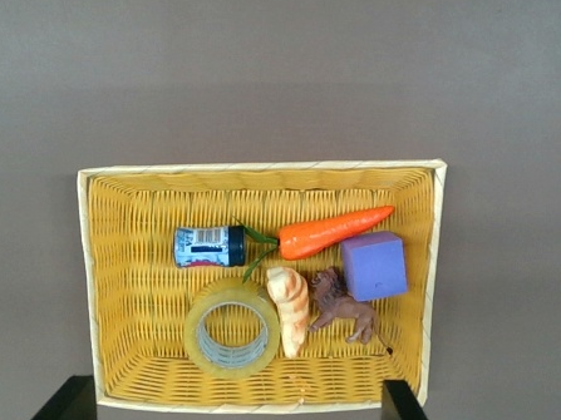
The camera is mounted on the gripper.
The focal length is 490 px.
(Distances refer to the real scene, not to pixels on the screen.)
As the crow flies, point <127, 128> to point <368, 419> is 47.6 cm.
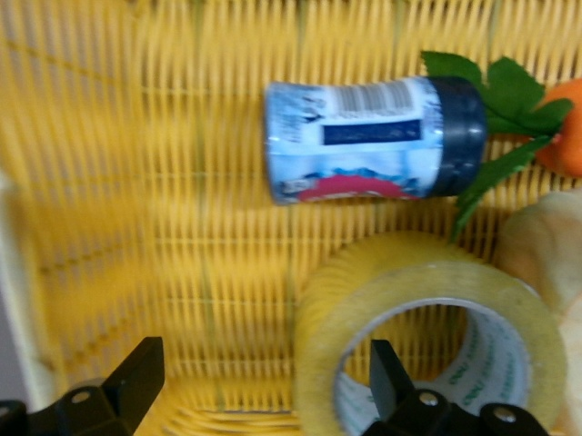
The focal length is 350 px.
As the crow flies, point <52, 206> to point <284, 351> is 13.2 cm.
